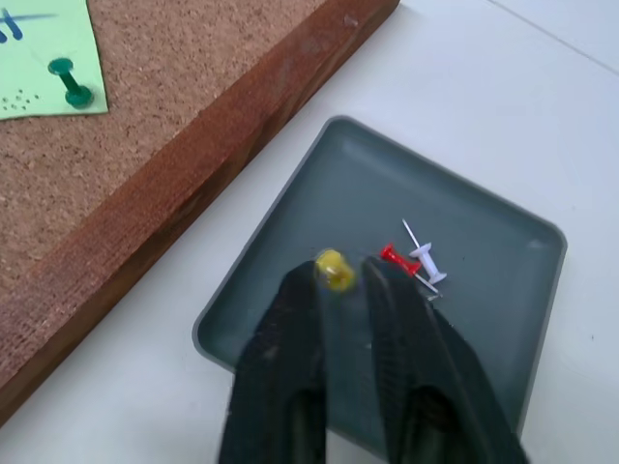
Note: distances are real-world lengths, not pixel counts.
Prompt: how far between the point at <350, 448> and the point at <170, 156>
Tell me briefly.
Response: Roughly 10 centimetres in a straight line.

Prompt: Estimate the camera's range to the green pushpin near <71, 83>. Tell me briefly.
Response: Roughly 11 centimetres.

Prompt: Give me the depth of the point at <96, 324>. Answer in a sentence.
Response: I'd estimate 11 centimetres.

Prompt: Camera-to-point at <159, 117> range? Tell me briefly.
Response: Depth: 12 centimetres.

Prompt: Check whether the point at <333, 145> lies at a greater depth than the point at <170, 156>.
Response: Yes

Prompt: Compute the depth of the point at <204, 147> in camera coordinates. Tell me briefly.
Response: Close to 12 centimetres.

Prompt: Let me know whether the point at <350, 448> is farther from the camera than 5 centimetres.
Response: Yes

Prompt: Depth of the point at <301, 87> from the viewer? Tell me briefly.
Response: 13 centimetres, roughly.

